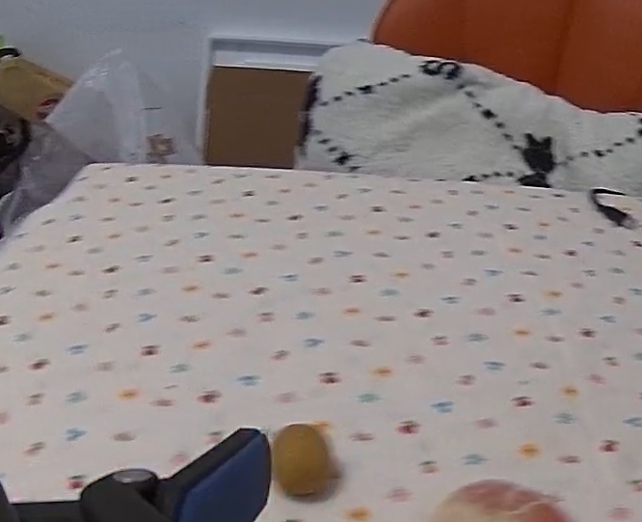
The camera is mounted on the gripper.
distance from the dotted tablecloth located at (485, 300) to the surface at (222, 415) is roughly 161 millimeters
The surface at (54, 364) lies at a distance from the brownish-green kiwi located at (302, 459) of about 140 millimeters.
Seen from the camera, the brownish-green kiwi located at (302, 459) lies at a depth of 259 millimeters.
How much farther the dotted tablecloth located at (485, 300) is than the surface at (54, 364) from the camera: 57 millimeters.
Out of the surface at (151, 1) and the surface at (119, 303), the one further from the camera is the surface at (151, 1).
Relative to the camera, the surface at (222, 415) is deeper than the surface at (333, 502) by 40 millimeters.
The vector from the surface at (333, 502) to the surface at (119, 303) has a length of 168 millimeters.
